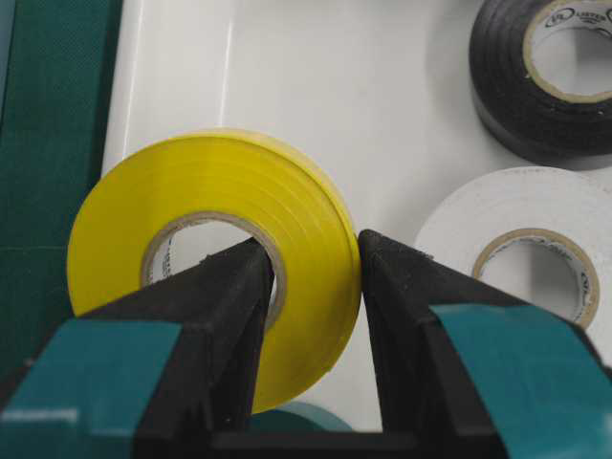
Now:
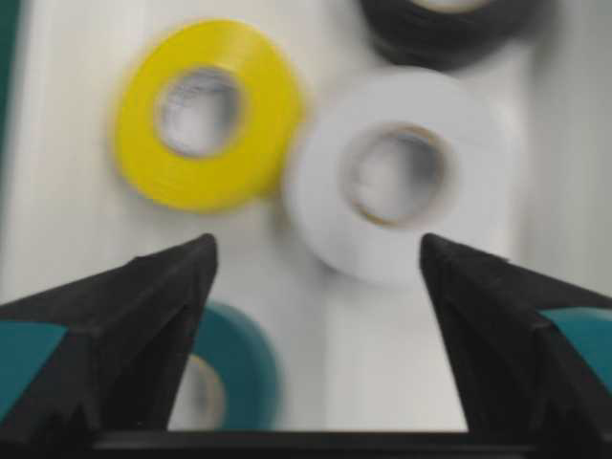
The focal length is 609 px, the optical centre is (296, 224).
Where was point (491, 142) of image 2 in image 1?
out of view
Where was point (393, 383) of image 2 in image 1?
out of view
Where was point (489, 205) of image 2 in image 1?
out of view
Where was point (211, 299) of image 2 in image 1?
[308, 408]
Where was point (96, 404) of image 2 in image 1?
on the gripper
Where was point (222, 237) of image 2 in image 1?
hidden
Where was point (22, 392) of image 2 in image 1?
on the gripper
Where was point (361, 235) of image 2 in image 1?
hidden
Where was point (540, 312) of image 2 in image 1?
on the gripper
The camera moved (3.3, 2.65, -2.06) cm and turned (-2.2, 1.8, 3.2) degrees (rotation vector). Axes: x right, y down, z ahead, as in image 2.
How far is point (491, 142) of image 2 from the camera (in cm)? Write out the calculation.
Same point in image 1: out of view, so can't triangulate
Depth ≈ 19.9 cm
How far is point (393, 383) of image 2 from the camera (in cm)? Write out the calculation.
Same point in image 1: out of view, so can't triangulate
Depth ≈ 21.3 cm
